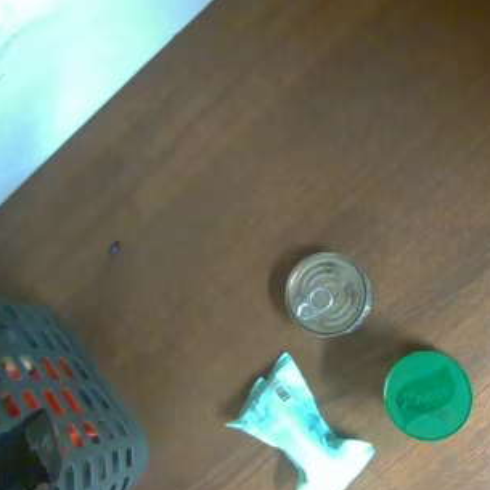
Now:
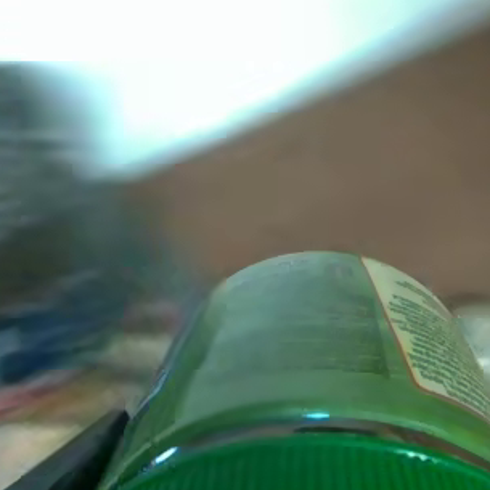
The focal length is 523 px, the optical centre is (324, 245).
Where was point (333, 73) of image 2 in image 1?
[133, 80]
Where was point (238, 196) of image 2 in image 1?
[80, 225]
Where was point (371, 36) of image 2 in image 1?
[155, 36]
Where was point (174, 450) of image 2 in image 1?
on the gripper
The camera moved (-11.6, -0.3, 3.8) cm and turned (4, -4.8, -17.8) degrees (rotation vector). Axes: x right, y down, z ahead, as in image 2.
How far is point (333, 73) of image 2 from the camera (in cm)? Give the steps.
Same point in image 1: (133, 80)
Lens distortion: small
Without the rotation = (133, 80) rotated by (-4, 4.8, 17.8) degrees = (235, 81)
Shift in x = 235 - 333 = -98 px
Pixels from centre = 235 - 324 = -89 px
Depth = (focal length * move right - pixels from centre * move ahead) / shift = (523 * (-11.6) - (-89) * 3.8) / (-98) = (-6066.8 - (-338.2)) / (-98) = -5728.6 / (-98) = 58.5 cm
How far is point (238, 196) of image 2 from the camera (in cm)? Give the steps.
Same point in image 1: (80, 225)
Lens distortion: small
Without the rotation = (80, 225) rotated by (-4, 4.8, 17.8) degrees = (143, 197)
Shift in x = 143 - 238 = -95 px
Pixels from centre = 143 - 324 = -181 px
Depth = (focal length * move right - pixels from centre * move ahead) / shift = (523 * (-11.6) - (-181) * 3.8) / (-95) = (-6066.8 - (-687.8)) / (-95) = -5379 / (-95) = 56.6 cm
